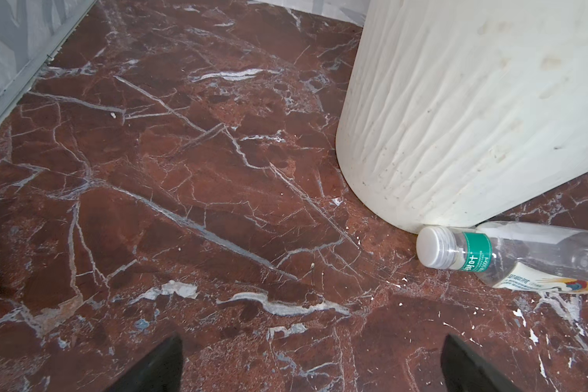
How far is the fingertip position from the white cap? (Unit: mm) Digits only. 204
